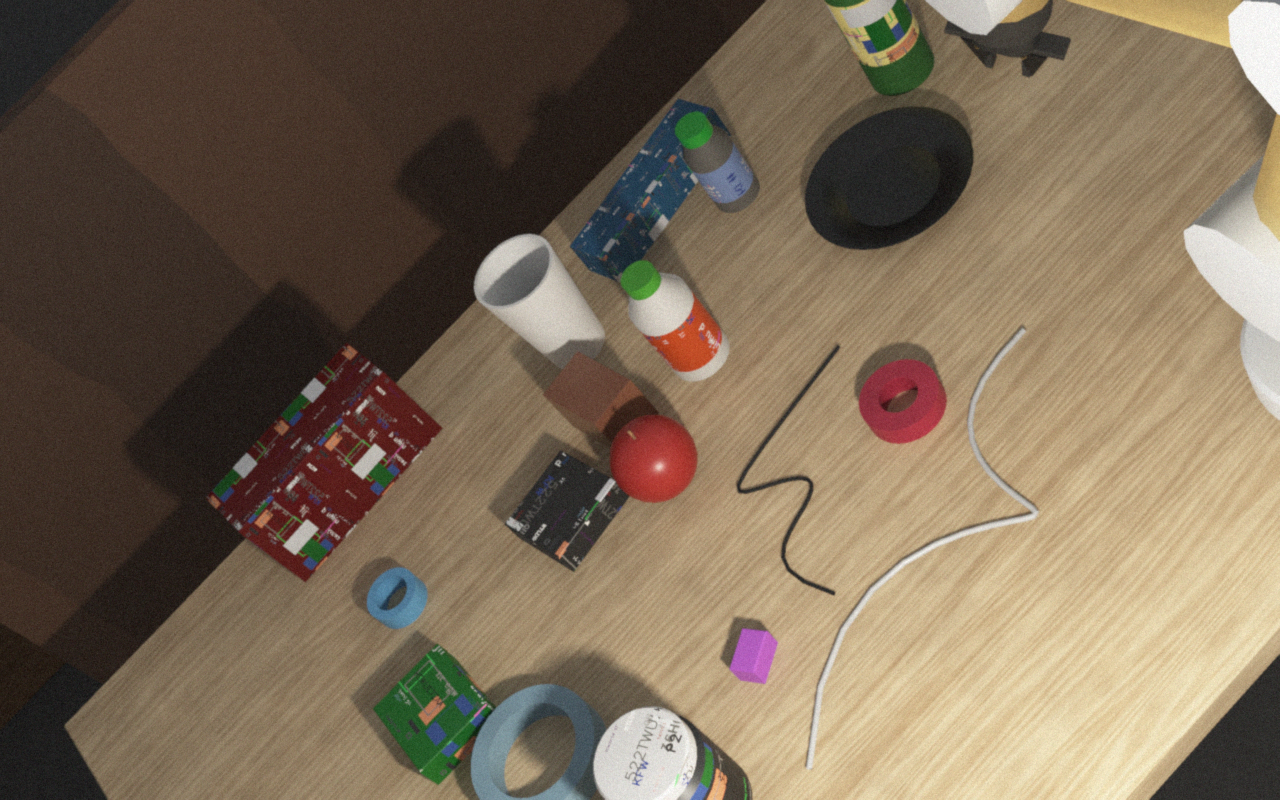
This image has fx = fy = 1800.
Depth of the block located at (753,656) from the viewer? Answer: Close to 1.3 metres.
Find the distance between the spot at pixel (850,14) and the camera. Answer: The camera is 1.5 metres from the spot at pixel (850,14).
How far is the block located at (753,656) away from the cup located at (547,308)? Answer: I get 0.4 metres.
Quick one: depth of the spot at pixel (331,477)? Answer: Roughly 1.6 metres.
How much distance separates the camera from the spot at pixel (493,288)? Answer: 1.5 metres, roughly.
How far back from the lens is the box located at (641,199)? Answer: 1.6 metres from the camera.
